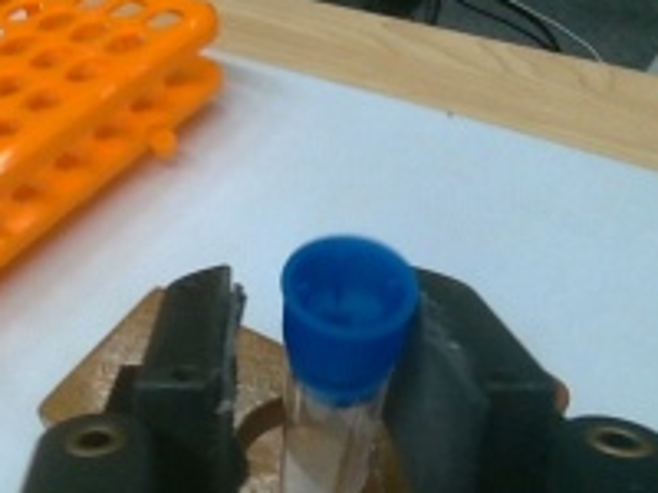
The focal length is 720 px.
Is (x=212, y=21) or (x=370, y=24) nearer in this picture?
(x=212, y=21)

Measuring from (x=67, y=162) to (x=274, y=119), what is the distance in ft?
0.32

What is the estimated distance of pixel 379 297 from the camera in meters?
0.08

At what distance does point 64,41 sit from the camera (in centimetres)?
29.1

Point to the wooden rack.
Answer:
(113, 369)

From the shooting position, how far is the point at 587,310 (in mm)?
242

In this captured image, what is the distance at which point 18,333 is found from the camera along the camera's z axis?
0.24 metres

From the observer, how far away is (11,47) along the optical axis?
0.30 m

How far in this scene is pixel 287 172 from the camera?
298 mm

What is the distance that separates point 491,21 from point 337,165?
4.711ft

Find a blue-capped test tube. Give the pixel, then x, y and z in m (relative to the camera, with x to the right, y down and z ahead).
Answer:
[347, 376], at (0.002, 0.013, 0.074)

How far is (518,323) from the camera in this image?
9.38 inches

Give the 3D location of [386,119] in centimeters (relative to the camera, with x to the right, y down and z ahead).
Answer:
(2.4, -5.5, 32.0)

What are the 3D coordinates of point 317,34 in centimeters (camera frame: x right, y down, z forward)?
(-0.8, -12.0, 41.4)

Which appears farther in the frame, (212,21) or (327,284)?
(212,21)

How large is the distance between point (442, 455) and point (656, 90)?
0.33 meters

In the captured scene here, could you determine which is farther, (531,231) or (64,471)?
(531,231)

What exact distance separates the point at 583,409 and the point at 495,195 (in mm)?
95

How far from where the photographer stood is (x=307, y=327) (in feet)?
0.23
